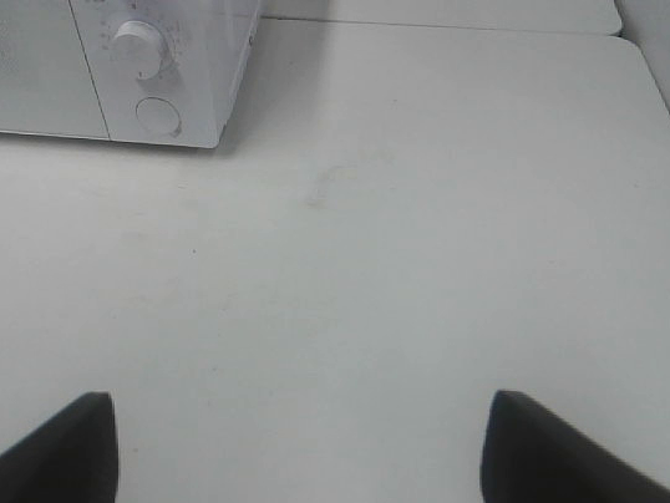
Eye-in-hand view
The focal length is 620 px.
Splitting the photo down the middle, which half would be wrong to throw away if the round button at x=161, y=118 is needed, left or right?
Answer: left
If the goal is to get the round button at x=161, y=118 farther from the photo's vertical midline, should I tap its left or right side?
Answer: right
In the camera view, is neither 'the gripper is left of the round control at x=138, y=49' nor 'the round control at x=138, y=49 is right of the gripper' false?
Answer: no
